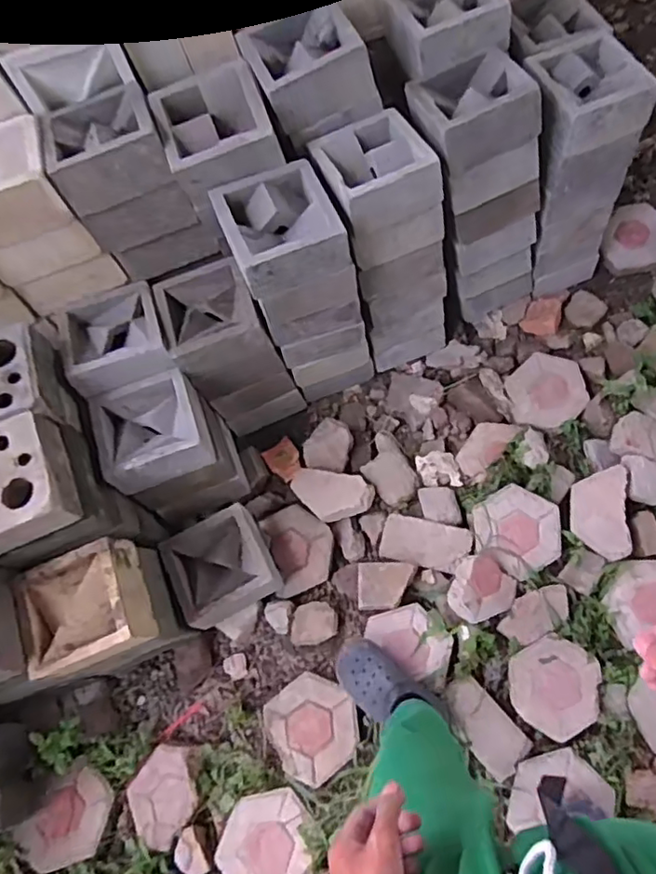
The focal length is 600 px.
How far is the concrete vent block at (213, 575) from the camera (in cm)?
136.4
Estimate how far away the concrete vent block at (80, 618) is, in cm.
114.4
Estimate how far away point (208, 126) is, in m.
1.081
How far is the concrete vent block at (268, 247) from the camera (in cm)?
115.8
